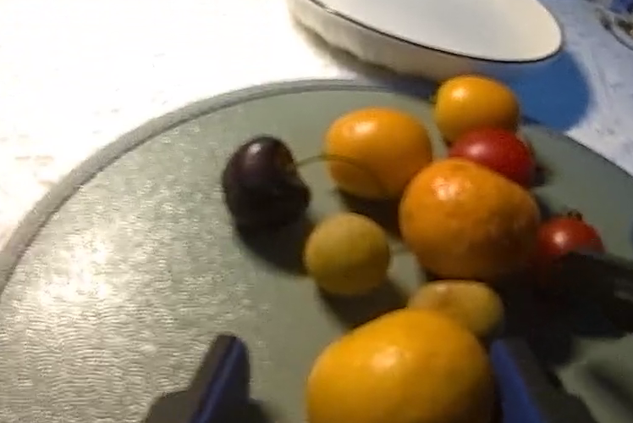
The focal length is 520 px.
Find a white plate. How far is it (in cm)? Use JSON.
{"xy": [410, 6], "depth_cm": 31.5}
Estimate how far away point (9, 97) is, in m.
0.181
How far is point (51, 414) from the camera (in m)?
0.109
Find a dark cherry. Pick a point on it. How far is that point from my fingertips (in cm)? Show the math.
Where the fingertips would meet: at (364, 356), depth ~ 13.1 cm
Dark cherry: at (264, 186), depth ~ 15.7 cm
Ahead = object depth - fingertip depth = 15.7 - 13.1 = 2.6 cm
Right of the fingertips ~ -3.1 cm
Down from the fingertips ~ -4.5 cm
Distance = sqrt(ahead**2 + right**2 + down**2) = sqrt(2.6**2 + (-3.1)**2 + (-4.5)**2) = 6.1 cm
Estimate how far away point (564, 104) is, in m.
0.288
